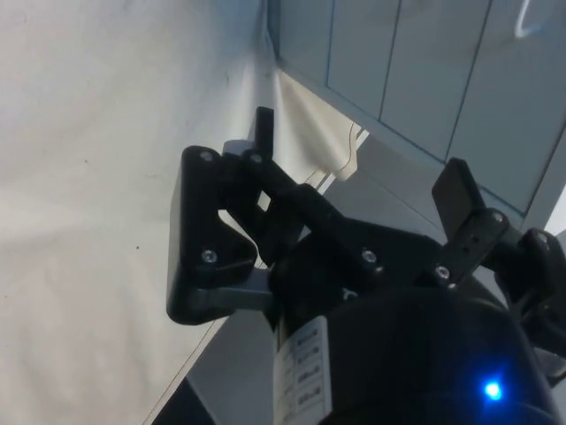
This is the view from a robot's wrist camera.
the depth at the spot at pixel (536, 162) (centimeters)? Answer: 36.5 centimeters
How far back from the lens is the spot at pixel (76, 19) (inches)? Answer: 17.6 inches
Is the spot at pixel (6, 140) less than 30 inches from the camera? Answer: yes
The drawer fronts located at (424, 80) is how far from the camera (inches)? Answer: 16.5 inches
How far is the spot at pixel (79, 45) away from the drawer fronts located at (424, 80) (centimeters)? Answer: 28.9 centimeters
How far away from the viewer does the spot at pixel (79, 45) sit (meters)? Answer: 0.460 meters
